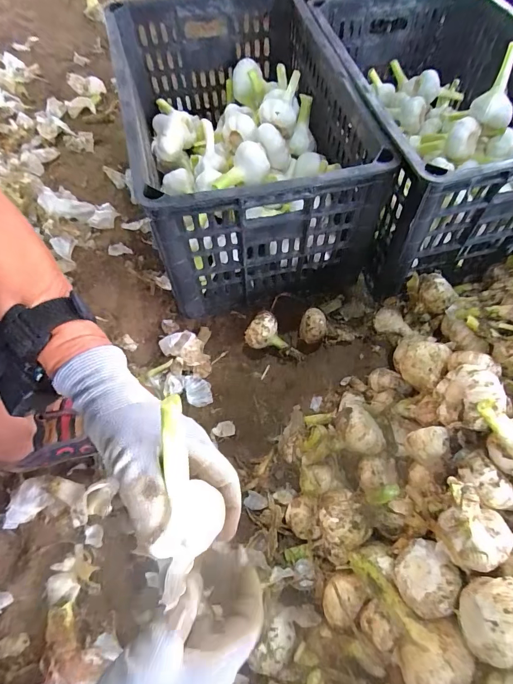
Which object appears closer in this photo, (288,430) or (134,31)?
(288,430)

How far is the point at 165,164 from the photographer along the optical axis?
0.636 m

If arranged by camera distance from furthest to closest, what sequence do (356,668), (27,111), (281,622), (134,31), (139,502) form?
(27,111), (134,31), (281,622), (356,668), (139,502)

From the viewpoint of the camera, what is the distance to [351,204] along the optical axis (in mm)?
460

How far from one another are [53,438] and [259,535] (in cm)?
26.1

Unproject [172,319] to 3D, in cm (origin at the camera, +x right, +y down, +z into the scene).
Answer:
(-13.1, -3.5, 58.6)

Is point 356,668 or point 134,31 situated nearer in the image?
point 356,668

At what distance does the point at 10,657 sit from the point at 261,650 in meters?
0.271

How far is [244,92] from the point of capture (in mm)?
677

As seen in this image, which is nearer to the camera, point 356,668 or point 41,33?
point 356,668

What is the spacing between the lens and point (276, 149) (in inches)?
21.75

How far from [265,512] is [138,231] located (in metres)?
0.535

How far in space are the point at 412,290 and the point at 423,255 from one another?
5.4cm

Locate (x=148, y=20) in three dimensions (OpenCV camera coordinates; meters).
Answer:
(-0.176, -0.532, 0.641)

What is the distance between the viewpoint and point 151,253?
65.6 centimetres

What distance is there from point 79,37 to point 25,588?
132.6cm

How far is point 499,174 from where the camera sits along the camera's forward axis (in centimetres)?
40.1

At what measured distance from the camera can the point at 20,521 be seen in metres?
0.445

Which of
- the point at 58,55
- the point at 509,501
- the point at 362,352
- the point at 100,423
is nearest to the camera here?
the point at 100,423

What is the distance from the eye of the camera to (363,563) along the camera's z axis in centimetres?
32.4

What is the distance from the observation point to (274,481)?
45.7cm

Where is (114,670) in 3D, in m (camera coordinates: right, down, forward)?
(-0.081, 0.187, 0.205)
